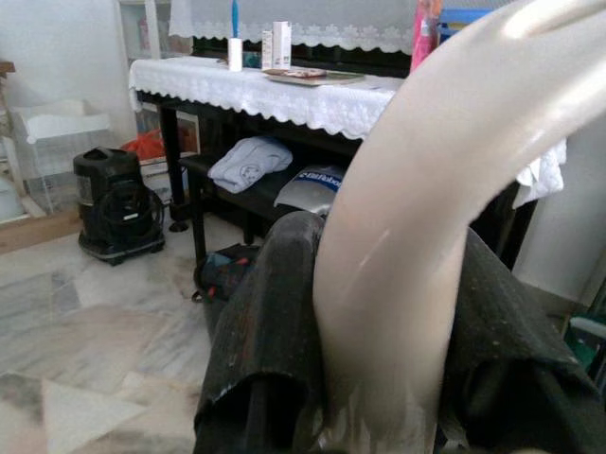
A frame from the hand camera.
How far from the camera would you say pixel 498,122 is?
6.3 centimeters

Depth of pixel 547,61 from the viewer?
6.3 centimeters

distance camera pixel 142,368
107.3 centimeters

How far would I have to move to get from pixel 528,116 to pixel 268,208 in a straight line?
98.9 centimeters

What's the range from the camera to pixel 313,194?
99.8 centimeters

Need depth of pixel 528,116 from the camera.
6.3 centimeters

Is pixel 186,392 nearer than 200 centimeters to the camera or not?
Yes

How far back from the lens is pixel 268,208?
104.2 centimeters

